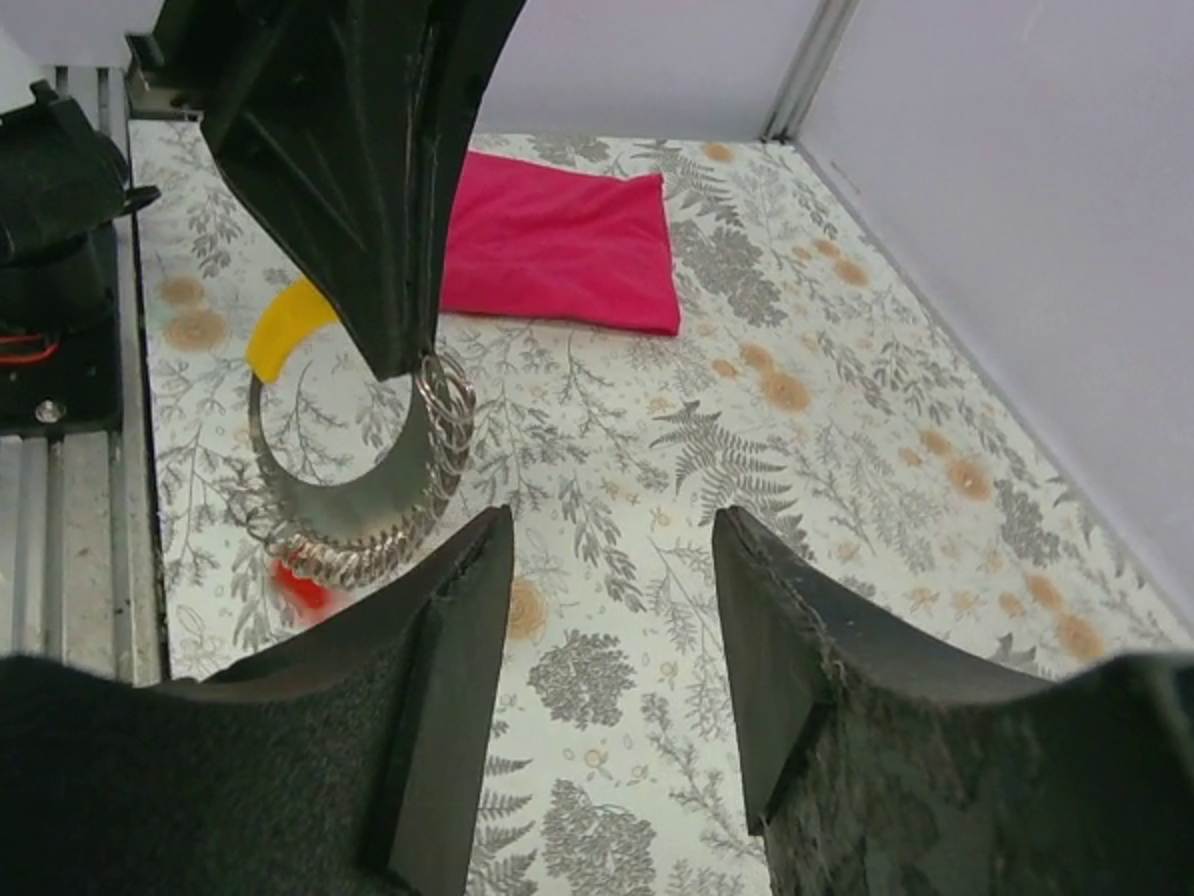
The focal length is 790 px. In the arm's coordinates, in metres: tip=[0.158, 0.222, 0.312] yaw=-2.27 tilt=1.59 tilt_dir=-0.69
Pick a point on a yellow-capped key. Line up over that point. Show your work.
Yellow-capped key: at (299, 311)
Going straight down, the gripper lands at: (448, 869)
Offset right in the image ≈ -0.090 m
Offset up in the image ≈ 0.115 m
Image right, in the arm's axes = (cos(yaw), sin(yaw)) = (cos(-2.27), sin(-2.27)) = (-0.644, -0.765)
Image up, in the arm's axes = (-sin(yaw), cos(yaw)) = (0.765, -0.644)
Move = offset right * image right + offset up * image up = -0.090 * (-0.644, -0.765) + 0.115 * (0.765, -0.644) = (0.146, -0.005) m
Target = tip + move = (0.158, 0.222) + (0.146, -0.005) = (0.304, 0.217) m
Distance to move = sqrt(0.146^2 + (-0.005)^2) = 0.146 m
Already lined up (within 0.02 m)? 0.146 >= 0.02, so no
